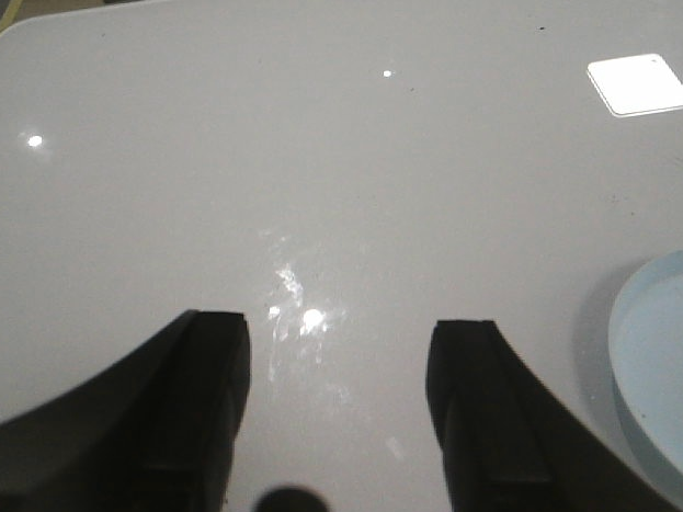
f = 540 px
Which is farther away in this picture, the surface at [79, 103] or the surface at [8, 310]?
surface at [79, 103]
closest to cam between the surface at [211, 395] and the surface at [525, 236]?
surface at [211, 395]
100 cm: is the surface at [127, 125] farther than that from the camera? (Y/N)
N
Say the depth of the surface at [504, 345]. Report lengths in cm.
10.6
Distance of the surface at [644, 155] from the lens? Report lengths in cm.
44.7
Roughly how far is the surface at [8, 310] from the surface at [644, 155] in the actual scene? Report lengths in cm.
52.5
